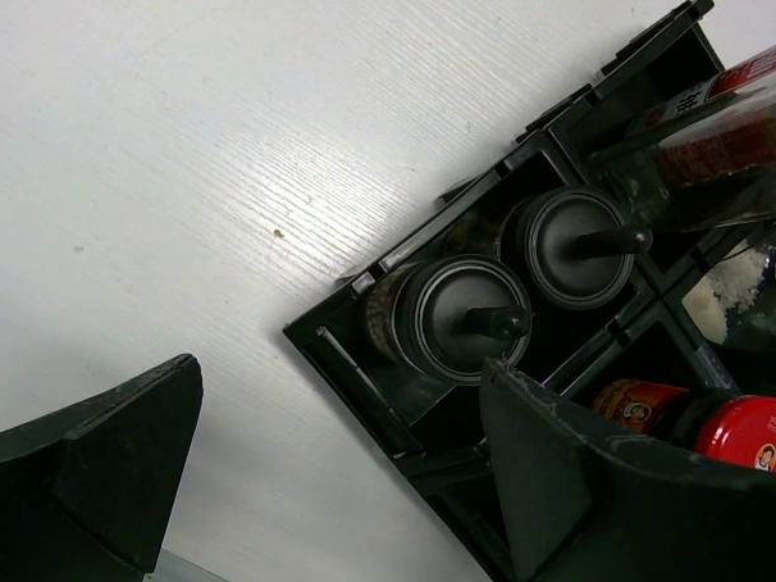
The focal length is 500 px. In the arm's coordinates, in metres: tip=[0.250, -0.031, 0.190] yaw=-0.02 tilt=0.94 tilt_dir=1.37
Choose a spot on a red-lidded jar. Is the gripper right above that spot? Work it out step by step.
Red-lidded jar: pixel (722, 426)
Where the gripper would land: (282, 344)
Gap right in the picture ≈ 0.191 m
Gap up in the picture ≈ -0.034 m
Picture right, in the arm's axes = (cos(yaw), sin(yaw)) = (cos(-0.02), sin(-0.02)) = (1.000, -0.020)
Picture up, in the arm's axes = (-sin(yaw), cos(yaw)) = (0.020, 1.000)
Move = gap right × picture right + gap up × picture up = 0.191 × (1.000, -0.020) + (-0.034) × (0.020, 1.000) = (0.190, -0.038) m
Target = tip + move = (0.250, -0.031) + (0.190, -0.038) = (0.440, -0.069) m
Length of the move = √(0.190² + (-0.038)²) = 0.194 m
Lined up (within 0.02 m)? 0.194 ≥ 0.02, so no
